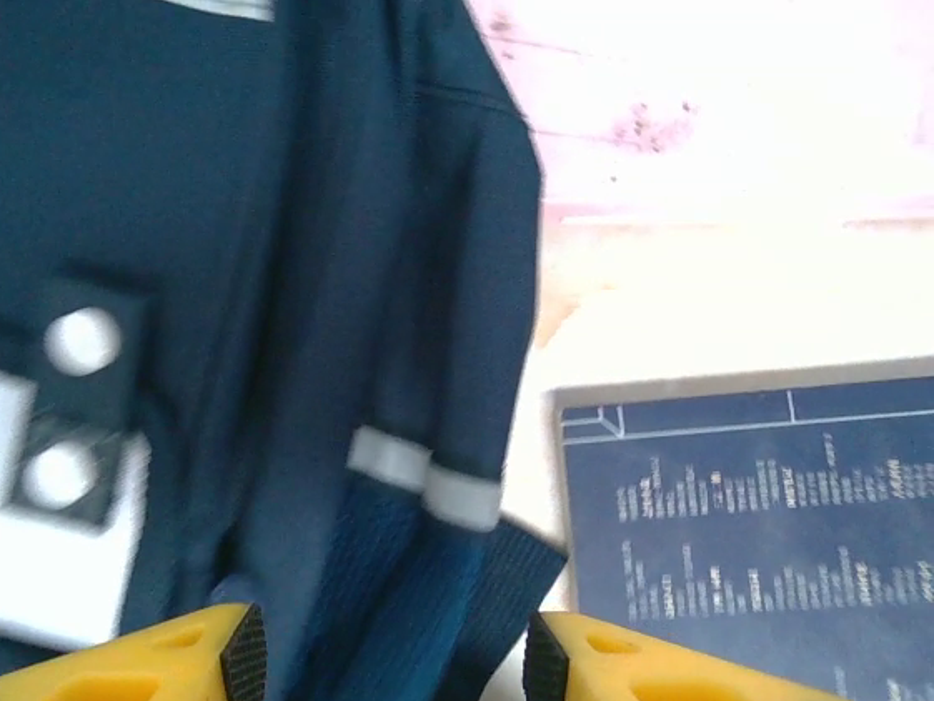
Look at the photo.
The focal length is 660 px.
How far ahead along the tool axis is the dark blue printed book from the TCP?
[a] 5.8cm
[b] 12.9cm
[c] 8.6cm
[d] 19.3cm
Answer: [c] 8.6cm
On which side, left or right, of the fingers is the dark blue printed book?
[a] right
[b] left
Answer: [a] right
